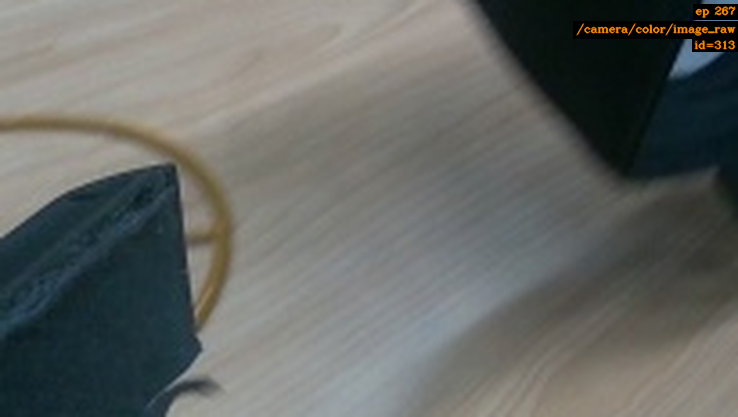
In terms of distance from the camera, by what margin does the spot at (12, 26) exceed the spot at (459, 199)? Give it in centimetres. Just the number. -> 8.9
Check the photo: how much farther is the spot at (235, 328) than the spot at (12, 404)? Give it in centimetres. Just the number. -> 18.8
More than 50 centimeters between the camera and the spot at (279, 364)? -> no
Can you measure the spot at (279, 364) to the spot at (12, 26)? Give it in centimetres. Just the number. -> 24.3
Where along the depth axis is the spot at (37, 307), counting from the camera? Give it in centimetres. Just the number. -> 6.9
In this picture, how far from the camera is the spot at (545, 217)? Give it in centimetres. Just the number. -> 29.2
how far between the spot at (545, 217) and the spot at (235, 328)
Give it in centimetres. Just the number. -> 12.0
